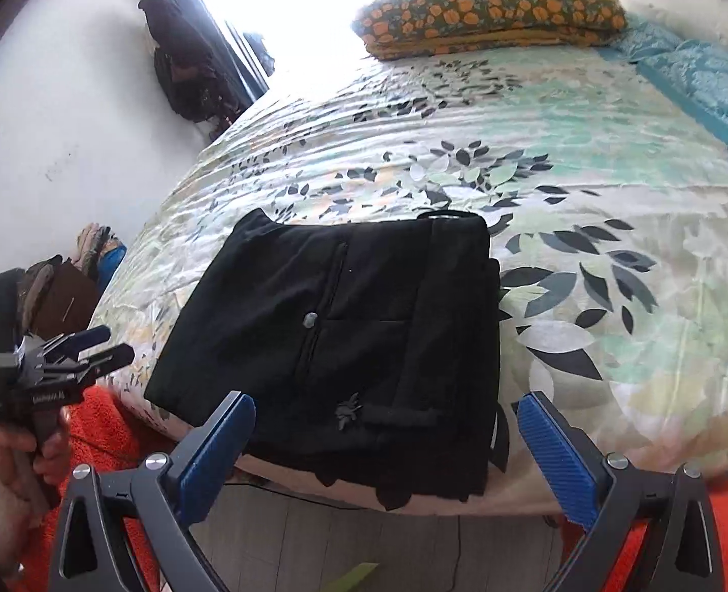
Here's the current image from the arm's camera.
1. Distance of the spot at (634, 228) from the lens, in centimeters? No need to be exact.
22 cm
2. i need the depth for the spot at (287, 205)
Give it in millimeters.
451 mm
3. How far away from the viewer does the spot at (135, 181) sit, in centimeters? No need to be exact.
176 cm
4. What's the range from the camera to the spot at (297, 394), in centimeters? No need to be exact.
19 cm
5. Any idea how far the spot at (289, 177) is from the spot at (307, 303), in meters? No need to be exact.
0.37 m
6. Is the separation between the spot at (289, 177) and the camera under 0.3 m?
Nope
